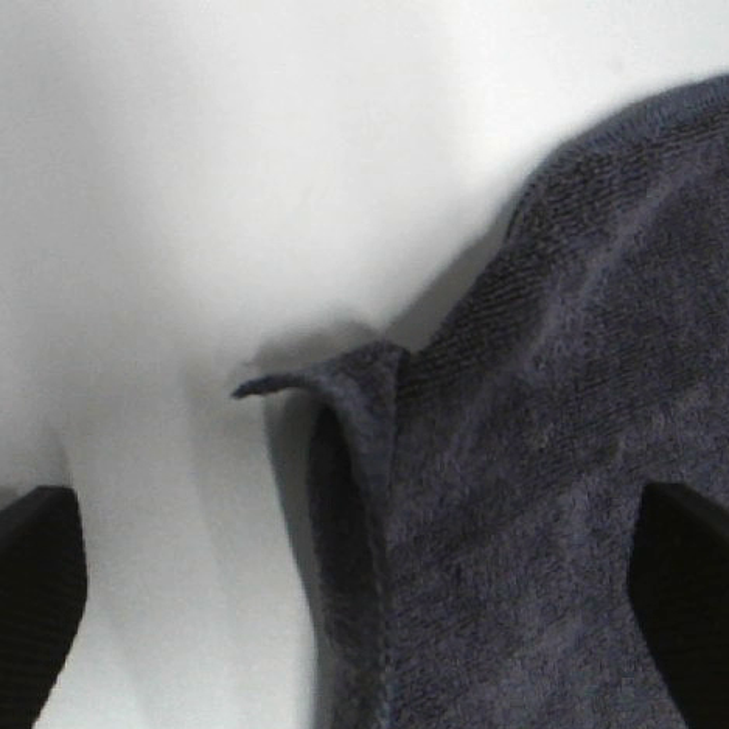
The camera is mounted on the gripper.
In the camera picture, the vertical way to aim at the towel near (362, 404) is up.
